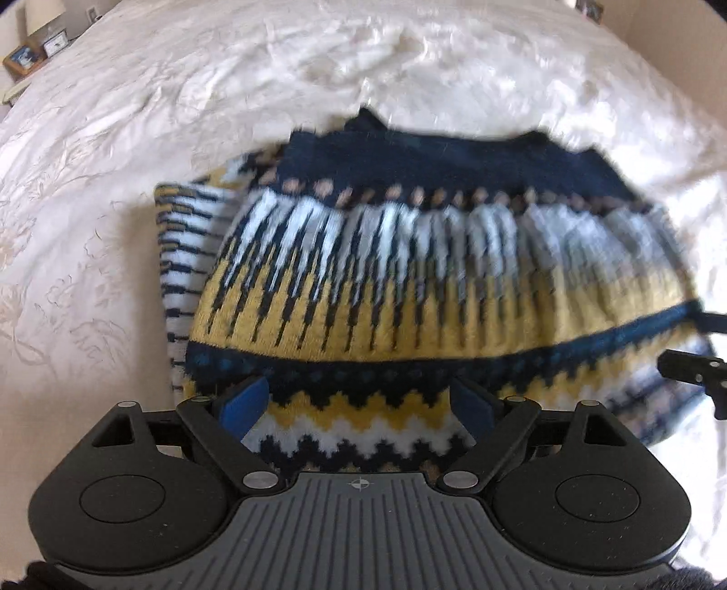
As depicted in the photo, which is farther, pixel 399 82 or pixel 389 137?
pixel 399 82

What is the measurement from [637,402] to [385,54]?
15.29 inches

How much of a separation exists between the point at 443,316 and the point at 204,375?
11.1 centimetres

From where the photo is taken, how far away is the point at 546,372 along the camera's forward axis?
5.69 inches

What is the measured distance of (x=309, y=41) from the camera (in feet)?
1.02

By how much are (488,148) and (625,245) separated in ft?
0.42

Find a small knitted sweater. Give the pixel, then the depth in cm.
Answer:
(432, 282), 16.5 cm

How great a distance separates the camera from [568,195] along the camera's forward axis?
0.666 ft

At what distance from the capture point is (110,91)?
27.0 cm

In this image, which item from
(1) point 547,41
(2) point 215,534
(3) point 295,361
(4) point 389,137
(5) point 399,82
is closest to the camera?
(2) point 215,534

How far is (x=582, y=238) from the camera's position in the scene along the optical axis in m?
0.18

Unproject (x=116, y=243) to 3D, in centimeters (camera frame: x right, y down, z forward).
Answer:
(-16.3, -3.9, 18.0)

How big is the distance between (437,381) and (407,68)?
30.9 cm

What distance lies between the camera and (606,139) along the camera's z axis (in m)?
0.26

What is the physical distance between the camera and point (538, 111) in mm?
266

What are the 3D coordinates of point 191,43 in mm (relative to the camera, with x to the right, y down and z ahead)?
(-231, -353, 313)

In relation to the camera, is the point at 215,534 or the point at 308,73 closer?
the point at 215,534

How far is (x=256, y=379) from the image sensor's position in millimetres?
120

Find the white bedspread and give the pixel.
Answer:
[226, 91]
